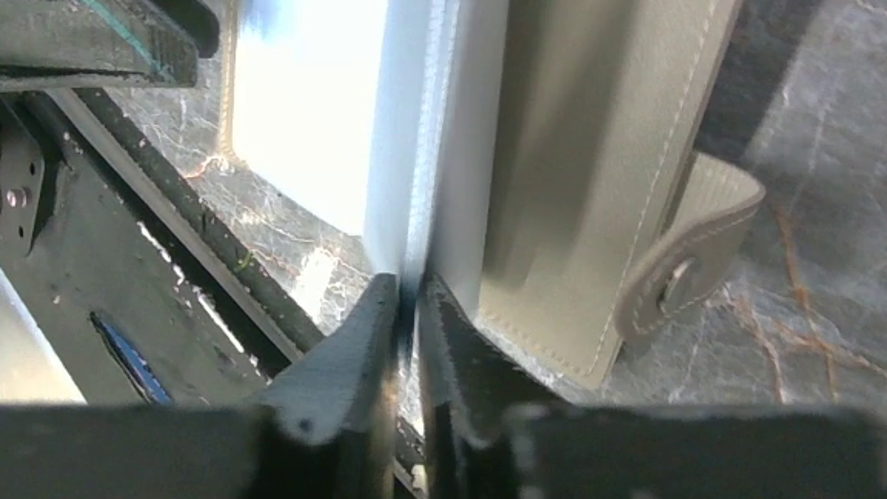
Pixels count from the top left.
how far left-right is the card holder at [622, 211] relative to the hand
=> Roughly 46 millimeters to the right.
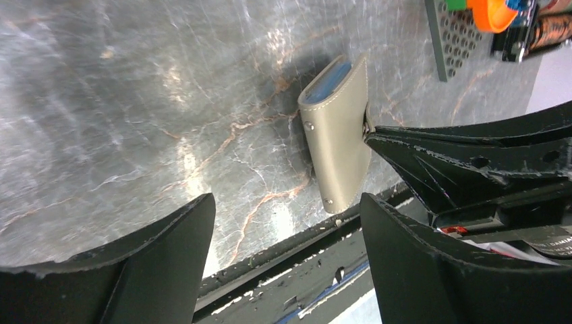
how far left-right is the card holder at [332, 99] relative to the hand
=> Roughly 29 millimeters to the right.
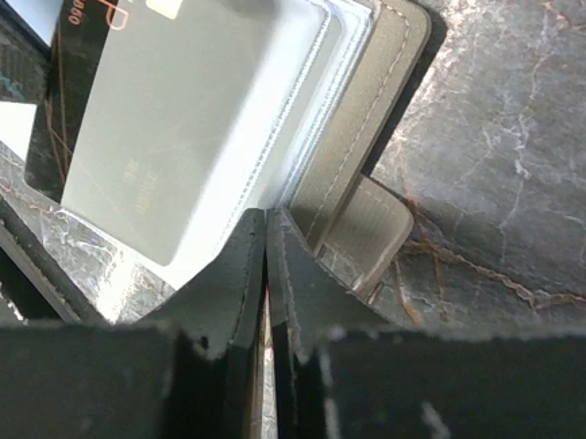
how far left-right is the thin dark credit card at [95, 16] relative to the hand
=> Roughly 45 millimeters to the left.
